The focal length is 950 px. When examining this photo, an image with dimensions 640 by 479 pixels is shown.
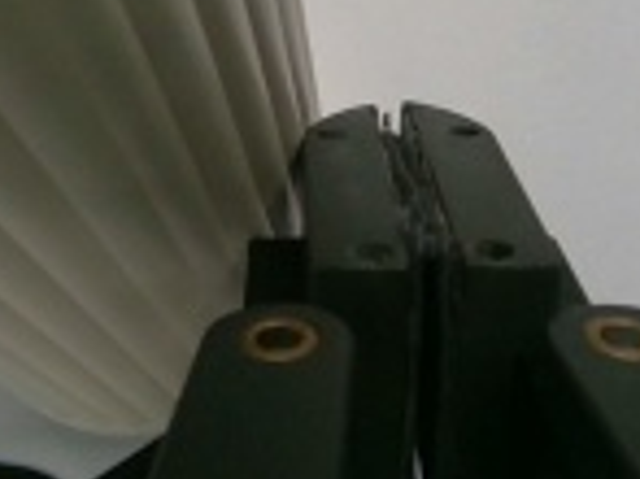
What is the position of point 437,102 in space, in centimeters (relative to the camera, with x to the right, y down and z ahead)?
(1.9, -2.2, 14.8)

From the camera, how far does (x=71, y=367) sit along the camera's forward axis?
0.090 meters

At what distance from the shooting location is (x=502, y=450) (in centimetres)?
7.9

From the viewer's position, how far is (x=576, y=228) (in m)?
0.138

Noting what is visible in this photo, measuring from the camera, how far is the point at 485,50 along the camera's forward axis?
15.1 centimetres

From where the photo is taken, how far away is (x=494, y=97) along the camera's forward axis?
0.147 meters

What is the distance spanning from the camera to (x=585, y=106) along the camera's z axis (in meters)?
0.145

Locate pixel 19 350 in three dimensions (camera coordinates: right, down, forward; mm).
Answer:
(-27, 10, 85)

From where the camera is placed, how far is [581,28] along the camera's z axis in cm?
15.1

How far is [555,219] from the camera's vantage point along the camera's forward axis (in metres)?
0.139

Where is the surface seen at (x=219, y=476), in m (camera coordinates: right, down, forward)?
(-0.006, 0.014, 0.058)

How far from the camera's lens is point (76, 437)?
0.125 m
